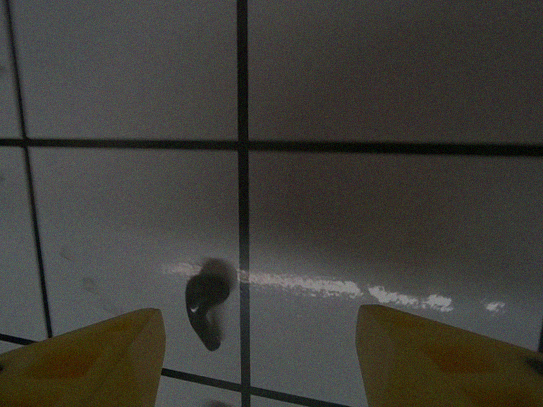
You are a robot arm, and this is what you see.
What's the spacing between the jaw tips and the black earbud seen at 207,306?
Around 4.8 cm.
